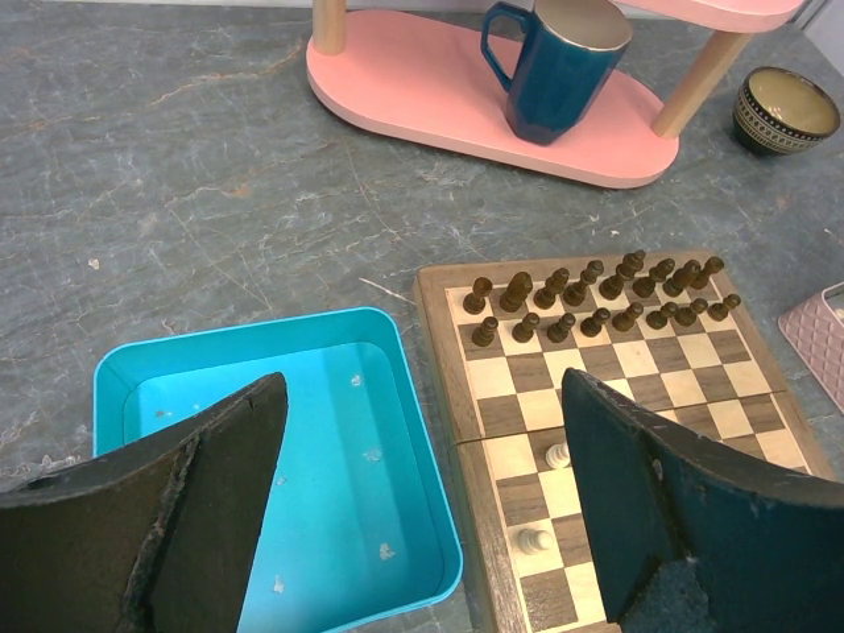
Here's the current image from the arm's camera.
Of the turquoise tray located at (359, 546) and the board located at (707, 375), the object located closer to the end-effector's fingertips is the turquoise tray.
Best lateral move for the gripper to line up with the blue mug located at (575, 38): right.
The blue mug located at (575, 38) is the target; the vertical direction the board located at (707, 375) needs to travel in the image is up.
